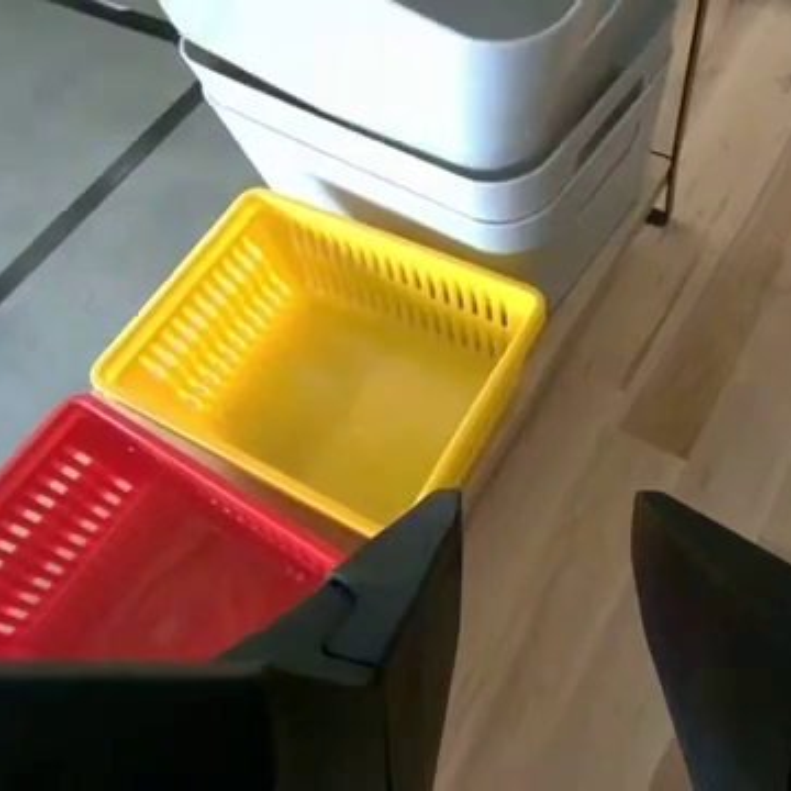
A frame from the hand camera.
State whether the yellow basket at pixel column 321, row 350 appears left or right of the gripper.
From what I can see, left.

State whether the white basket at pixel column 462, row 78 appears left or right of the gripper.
From what I can see, left.

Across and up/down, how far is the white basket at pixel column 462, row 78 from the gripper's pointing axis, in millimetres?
The sideways and vertical offset from the gripper's axis to the white basket at pixel column 462, row 78 is 22 millimetres to the left and 78 millimetres up.

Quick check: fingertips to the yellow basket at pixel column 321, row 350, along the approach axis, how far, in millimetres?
About 289 millimetres, forward only.

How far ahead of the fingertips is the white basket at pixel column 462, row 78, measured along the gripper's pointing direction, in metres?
0.175 metres from the fingertips.

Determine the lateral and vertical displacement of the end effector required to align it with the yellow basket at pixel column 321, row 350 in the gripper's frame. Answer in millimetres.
Move 109 millimetres to the left and 53 millimetres down.

